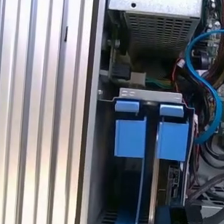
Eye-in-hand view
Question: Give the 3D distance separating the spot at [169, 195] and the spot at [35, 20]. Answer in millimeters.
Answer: 286 mm

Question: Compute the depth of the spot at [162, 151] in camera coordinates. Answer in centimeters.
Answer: 19.8 cm

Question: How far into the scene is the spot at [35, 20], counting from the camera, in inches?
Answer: 15.1 in

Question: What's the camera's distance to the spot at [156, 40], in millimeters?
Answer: 255 mm

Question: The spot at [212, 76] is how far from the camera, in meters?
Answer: 0.272 m

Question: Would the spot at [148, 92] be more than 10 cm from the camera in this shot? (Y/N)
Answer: Y

